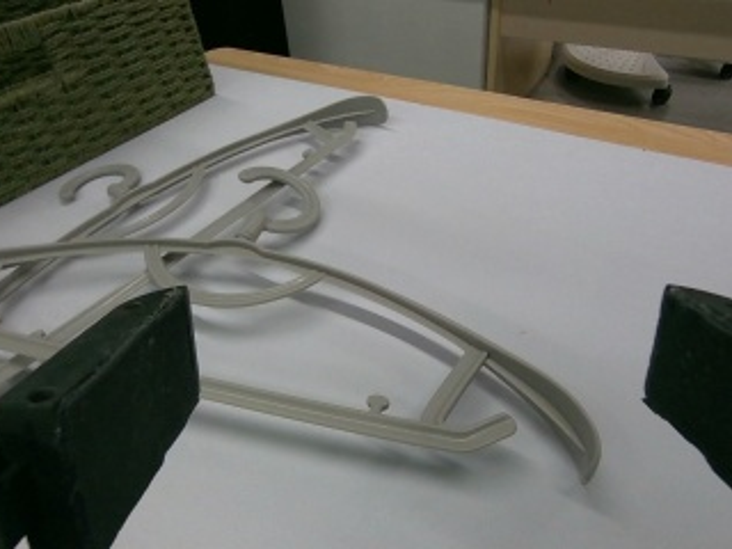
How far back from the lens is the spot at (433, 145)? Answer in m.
Somewhere near 0.416m.
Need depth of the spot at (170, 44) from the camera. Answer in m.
Roughly 0.487m from the viewpoint.
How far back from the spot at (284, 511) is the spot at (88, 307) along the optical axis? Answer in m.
Looks like 0.086m.
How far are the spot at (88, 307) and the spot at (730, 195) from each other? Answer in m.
~0.419m
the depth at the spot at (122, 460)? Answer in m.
It's roughly 0.068m from the lens.
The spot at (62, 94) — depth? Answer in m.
The depth is 0.426m.
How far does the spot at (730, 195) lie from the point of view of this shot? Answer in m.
It's about 0.329m away.
